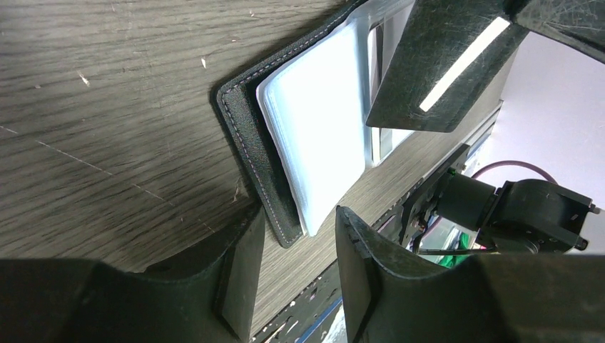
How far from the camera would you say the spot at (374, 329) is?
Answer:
7.0cm.
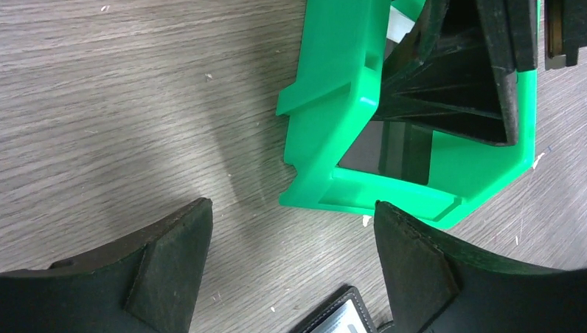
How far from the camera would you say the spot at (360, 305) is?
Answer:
19.8cm.
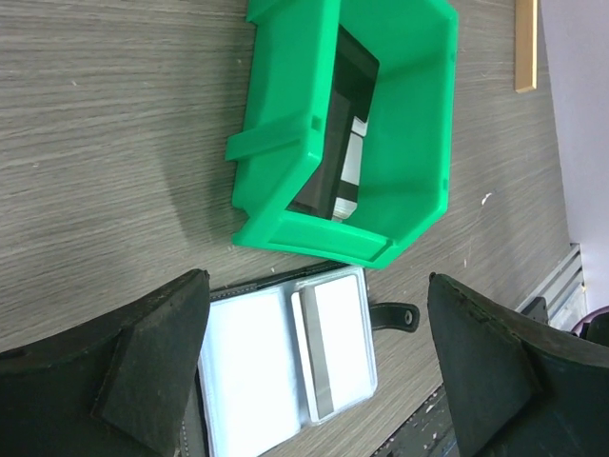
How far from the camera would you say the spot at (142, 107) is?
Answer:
21.6cm.
